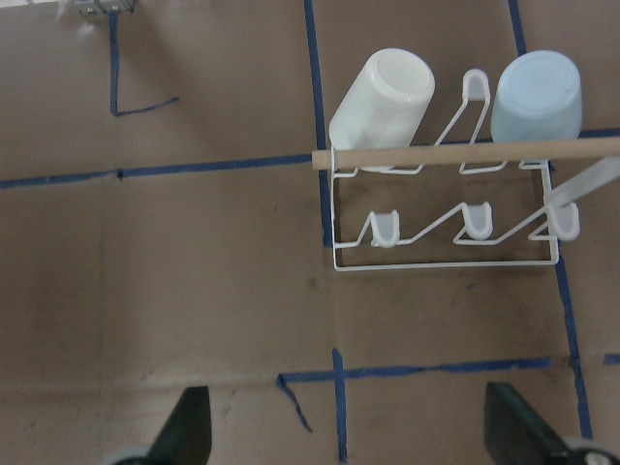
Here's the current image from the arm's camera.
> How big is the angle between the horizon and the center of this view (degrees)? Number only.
79
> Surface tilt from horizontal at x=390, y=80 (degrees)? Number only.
15
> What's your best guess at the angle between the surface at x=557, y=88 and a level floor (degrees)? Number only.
11
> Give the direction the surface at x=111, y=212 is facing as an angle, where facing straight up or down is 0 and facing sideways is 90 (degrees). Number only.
0
